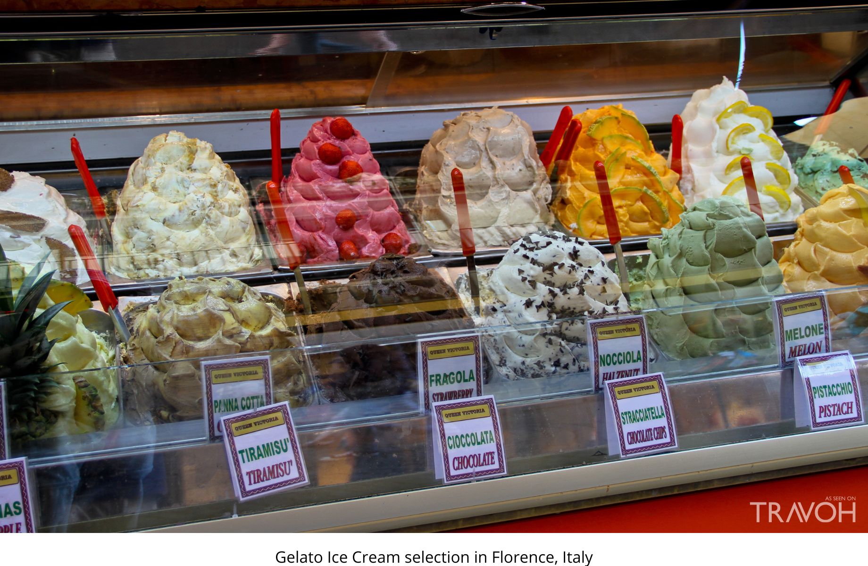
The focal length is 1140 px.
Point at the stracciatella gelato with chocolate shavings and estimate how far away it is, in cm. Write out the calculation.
Location: (544, 304)
Edge pixels: (492, 364), (593, 247)
Apparent size = √((593 − 492)² + (364 − 247)²) = 155 px
Real size ≈ 21.1 cm
Depth = focal length × real size ÷ apparent size = 1140 × 21.1 ÷ 155 = 155.2 cm
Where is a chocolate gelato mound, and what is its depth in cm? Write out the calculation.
Location: (379, 320)
Edge pixels: (316, 378), (439, 277)
Apparent size = √((439 − 316)² + (378 − 277)²) = 159 px
Real size ≈ 21.4 cm
Depth = focal length × real size ÷ apparent size = 1140 × 21.4 ÷ 159 = 153.4 cm
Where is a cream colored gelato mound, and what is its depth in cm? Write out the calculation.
Location: (199, 337)
Edge pixels: (124, 378), (291, 324)
Apparent size = √((291 − 124)² + (378 − 324)²) = 176 px
Real size ≈ 22.4 cm
Depth = focal length × real size ÷ apparent size = 1140 × 22.4 ÷ 176 = 145.1 cm
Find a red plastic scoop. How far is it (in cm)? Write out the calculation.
Location: (466, 235)
Edge pixels: (455, 168), (478, 313)
Apparent size = √((478 − 455)² + (313 − 168)²) = 147 px
Real size ≈ 22.7 cm
Depth = focal length × real size ÷ apparent size = 1140 × 22.7 ÷ 147 = 176.0 cm
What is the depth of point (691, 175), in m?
2.211
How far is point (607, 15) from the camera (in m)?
1.880
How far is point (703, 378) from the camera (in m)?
1.538
